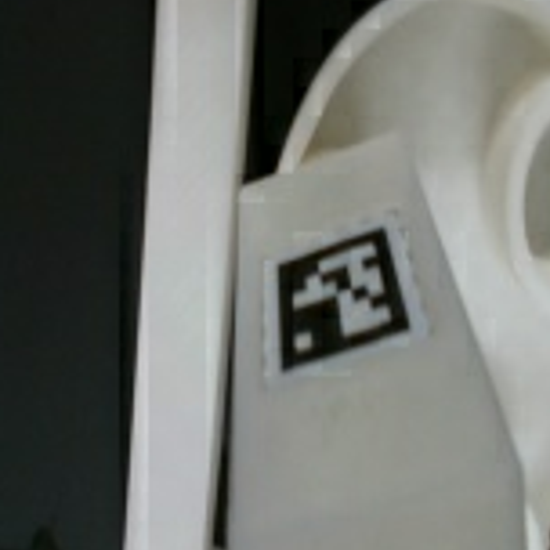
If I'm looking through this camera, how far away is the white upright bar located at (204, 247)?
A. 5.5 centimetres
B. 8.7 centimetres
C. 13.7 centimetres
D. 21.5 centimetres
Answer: C
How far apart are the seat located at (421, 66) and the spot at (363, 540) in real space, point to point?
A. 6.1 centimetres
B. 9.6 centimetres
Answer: B
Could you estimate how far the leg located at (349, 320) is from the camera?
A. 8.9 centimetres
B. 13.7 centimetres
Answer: A
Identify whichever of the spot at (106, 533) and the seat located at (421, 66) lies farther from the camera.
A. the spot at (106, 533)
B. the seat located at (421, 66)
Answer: A
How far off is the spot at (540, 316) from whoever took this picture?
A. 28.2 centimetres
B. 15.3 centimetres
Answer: B
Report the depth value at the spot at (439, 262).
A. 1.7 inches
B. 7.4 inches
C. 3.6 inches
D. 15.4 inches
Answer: C
